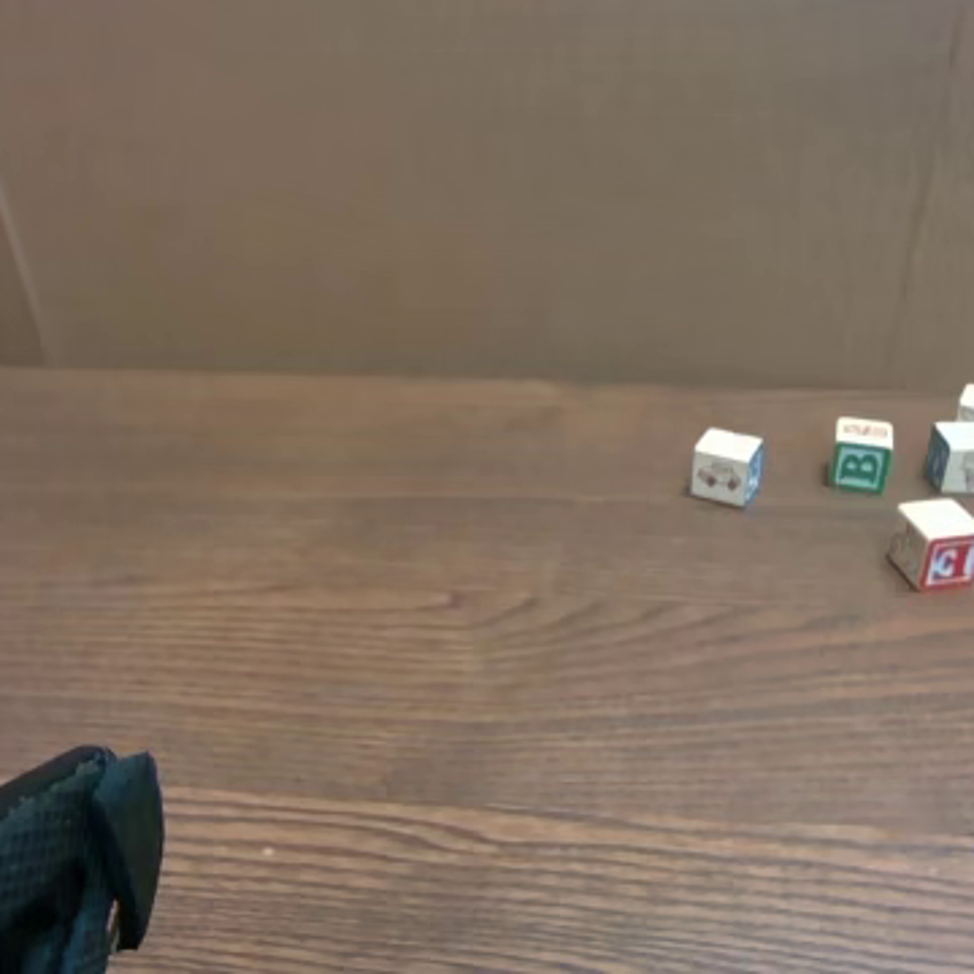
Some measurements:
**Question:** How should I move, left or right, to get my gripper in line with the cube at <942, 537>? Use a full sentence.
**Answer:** With respect to the fingers, the cube at <942, 537> is located on the right.

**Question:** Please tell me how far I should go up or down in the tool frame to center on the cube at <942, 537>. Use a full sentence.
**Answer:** The up/down offset of the cube at <942, 537> from the tool axis, in the gripper's own frame, is 4.8 inches down.

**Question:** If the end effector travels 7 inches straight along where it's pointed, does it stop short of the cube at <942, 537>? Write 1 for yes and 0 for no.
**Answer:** 1

